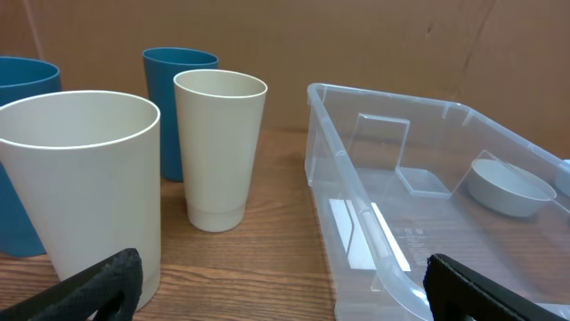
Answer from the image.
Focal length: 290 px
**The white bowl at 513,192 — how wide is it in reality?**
67 mm

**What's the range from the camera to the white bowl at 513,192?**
382 mm

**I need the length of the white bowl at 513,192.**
111 mm

